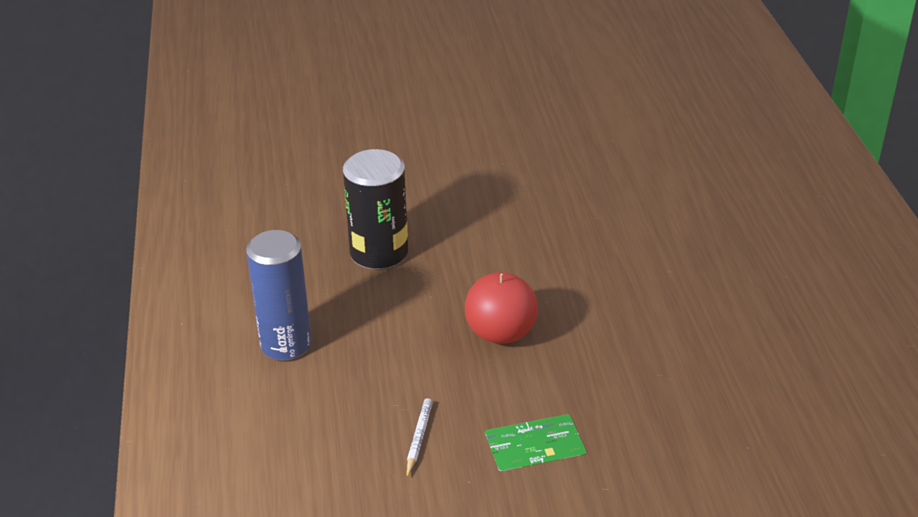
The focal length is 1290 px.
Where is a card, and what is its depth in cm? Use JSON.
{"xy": [535, 442], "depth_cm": 122.6}
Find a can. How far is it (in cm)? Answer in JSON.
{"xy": [376, 209], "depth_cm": 137.8}
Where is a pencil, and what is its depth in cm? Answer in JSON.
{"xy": [419, 434], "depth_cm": 122.7}
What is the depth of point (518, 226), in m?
1.494
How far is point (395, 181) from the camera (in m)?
1.367
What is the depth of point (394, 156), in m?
1.393
